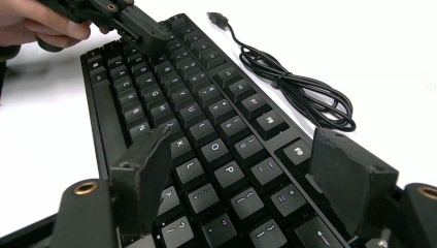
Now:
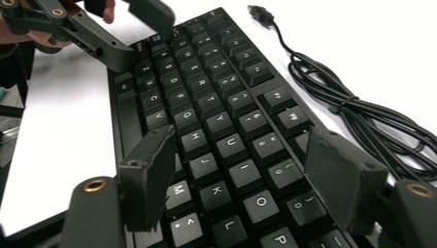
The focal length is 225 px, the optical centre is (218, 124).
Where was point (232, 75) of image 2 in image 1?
[192, 63]
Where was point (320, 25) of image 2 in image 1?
[265, 25]
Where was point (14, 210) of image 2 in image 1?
out of view
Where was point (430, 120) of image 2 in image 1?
[344, 87]
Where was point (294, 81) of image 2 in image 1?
[245, 67]
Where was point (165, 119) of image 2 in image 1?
[136, 99]
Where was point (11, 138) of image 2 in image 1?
out of view
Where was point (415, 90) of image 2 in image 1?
[335, 67]
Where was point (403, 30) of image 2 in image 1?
[327, 26]
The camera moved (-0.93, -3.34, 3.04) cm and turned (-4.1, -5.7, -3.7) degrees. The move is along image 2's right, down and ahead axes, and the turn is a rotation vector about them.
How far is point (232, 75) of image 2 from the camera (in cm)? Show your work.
Same point in image 1: (192, 63)
Lens distortion: small
Corrected for the turn = (192, 63) rotated by (4.1, 5.7, 3.7) degrees = (219, 45)
Parallax in y = 45 - 75 = -30 px
Pixels from centre = 45 - 124 = -79 px
Depth = (focal length × move down - pixels from centre × move ahead) / parallax = (225 × (-3.34) - (-79) × 3.04) / (-30) = (-751.5 - (-240.16)) / (-30) = -511.34 / (-30) = 17.0 cm
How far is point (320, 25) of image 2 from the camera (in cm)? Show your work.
Same point in image 1: (265, 25)
Lens distortion: small
Corrected for the turn = (265, 25) rotated by (4.1, 5.7, 3.7) degrees = (298, 6)
Parallax in x = 298 - 320 = -22 px
Pixels from centre = 298 - 218 = 80 px
Depth = (focal length × move right - pixels from centre × move ahead) / parallax = (225 × (-0.93) - 80 × 3.04) / (-22) = (-209.25 - 243.2) / (-22) = -452.45 / (-22) = 20.6 cm
